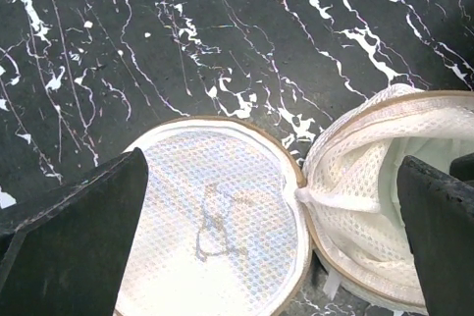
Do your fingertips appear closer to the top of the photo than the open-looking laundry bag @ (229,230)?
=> Yes.
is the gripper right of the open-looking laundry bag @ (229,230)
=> Yes.
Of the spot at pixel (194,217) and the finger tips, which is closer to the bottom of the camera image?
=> The spot at pixel (194,217).
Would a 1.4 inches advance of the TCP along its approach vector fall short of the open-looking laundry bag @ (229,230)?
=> Yes.
